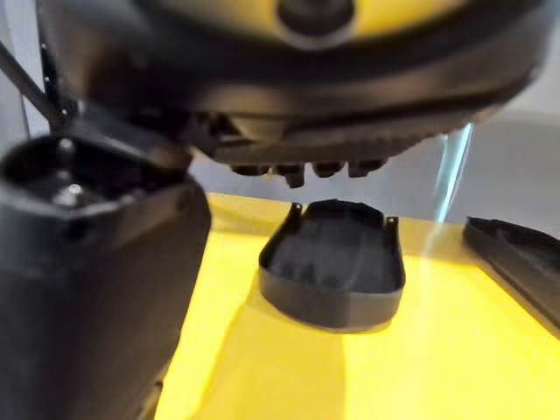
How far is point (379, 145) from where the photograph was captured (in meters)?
0.067

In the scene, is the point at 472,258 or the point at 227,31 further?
the point at 472,258

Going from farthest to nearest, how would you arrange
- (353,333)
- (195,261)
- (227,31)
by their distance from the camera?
(353,333)
(195,261)
(227,31)

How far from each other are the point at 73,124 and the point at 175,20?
31mm

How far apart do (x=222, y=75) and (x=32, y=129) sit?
68.1 cm

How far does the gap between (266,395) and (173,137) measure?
0.174 meters

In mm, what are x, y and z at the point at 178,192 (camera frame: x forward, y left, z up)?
(61, 25, 5)

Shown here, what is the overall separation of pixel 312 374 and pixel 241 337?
0.061 meters

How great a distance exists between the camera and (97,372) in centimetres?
5.2

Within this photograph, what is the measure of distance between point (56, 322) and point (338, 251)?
25.0cm

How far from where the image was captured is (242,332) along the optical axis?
0.715 ft

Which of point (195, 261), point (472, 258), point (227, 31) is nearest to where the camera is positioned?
point (227, 31)

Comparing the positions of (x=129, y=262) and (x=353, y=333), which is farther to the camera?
(x=353, y=333)

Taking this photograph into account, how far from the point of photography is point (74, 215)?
0.146ft

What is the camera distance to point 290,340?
0.214 metres

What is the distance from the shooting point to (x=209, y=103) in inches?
2.06

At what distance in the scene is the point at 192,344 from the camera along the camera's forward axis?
0.204 m

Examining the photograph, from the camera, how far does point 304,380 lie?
18.5 centimetres

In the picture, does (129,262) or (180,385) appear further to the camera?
(180,385)

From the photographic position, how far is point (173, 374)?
180mm

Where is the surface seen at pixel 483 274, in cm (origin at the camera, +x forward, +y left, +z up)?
(34.8, -25.6, -7.5)

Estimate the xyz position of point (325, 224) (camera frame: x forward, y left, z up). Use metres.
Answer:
(0.325, -0.049, -0.010)

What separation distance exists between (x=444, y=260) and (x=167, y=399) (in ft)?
1.183
